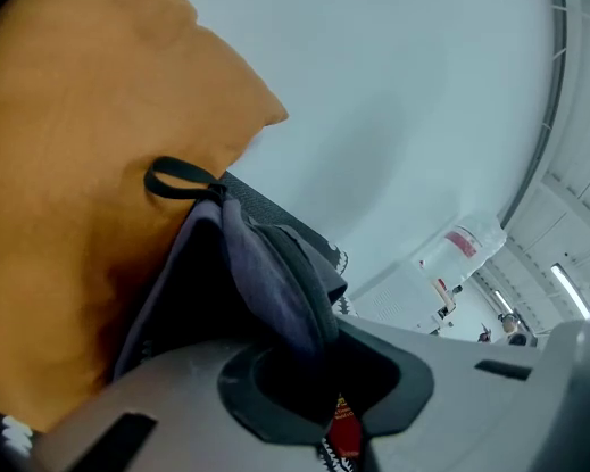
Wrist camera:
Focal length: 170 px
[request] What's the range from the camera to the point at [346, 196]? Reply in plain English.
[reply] Estimated at 42.9 cm.
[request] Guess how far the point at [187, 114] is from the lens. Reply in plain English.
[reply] Approximately 10.3 cm.
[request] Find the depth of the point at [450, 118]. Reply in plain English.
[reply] Looks like 32.6 cm.
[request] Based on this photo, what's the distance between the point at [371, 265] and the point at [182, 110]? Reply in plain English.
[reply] Best guess: 80.1 cm.
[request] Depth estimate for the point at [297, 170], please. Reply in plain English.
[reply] It's about 34.4 cm away.
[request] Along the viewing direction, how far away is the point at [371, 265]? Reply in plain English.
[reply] The point at [371, 265] sits about 73.4 cm away.
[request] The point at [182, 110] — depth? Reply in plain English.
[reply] The depth is 10.0 cm.
